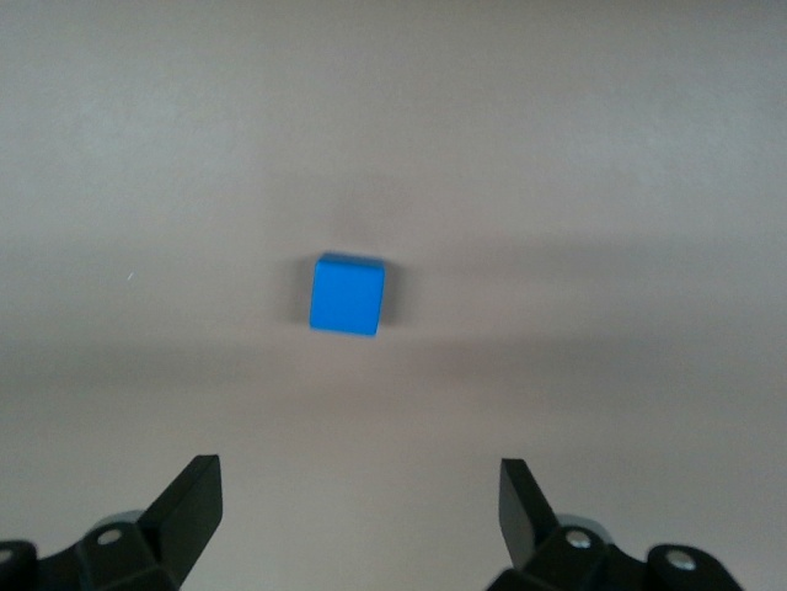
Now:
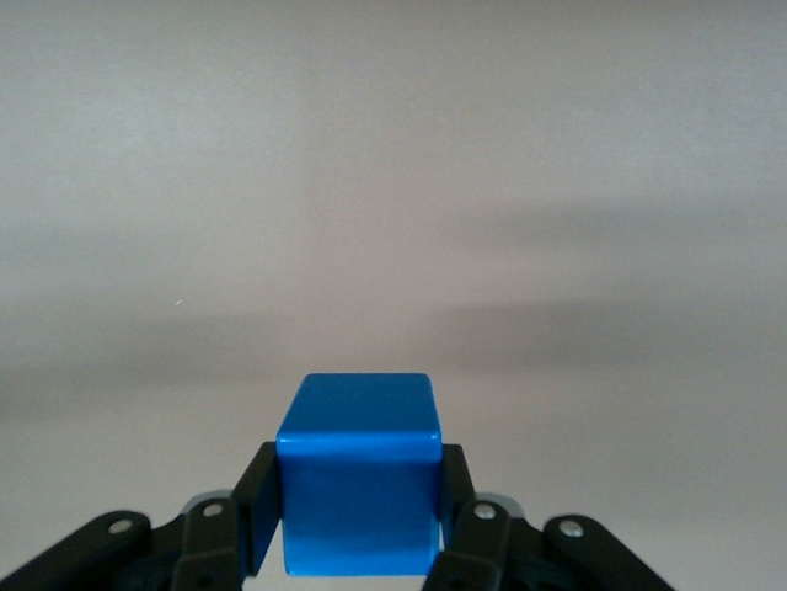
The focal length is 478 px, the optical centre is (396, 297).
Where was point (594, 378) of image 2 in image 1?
[549, 368]
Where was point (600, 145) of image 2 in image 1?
[557, 134]
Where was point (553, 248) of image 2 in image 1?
[510, 234]
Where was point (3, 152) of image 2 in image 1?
out of view
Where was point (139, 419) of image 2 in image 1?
[85, 396]
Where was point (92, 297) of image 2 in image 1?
[40, 267]
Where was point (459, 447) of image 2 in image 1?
on the gripper
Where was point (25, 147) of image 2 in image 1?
out of view
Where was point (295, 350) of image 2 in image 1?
[248, 329]
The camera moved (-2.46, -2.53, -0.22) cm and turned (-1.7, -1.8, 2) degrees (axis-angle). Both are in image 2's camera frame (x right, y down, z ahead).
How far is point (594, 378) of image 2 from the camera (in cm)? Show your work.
Match in image 1: (549, 368)
Lens distortion: small
Corrected for the turn = (549, 368) rotated by (1.7, 1.8, -2) degrees = (567, 349)
Shift in y = 349 - 378 = -29 px
Pixels from centre = 349 - 297 = 52 px
Depth = (focal length · move down - pixels from centre · move ahead) / shift = (478 · (-2.53) - 52 · (-0.22)) / (-29) = (-1209.34 - (-11.44)) / (-29) = -1197.9 / (-29) = 41.3 cm
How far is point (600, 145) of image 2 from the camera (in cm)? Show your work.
Match in image 1: (557, 134)
Lens distortion: small
Corrected for the turn = (557, 134) rotated by (1.7, 1.8, -2) degrees = (570, 110)
Shift in y = 110 - 145 = -35 px
Pixels from centre = 110 - 297 = -187 px
Depth = (focal length · move down - pixels from centre · move ahead) / shift = (478 · (-2.53) - (-187) · (-0.22)) / (-35) = (-1209.34 - 41.14) / (-35) = -1250.48 / (-35) = 35.7 cm
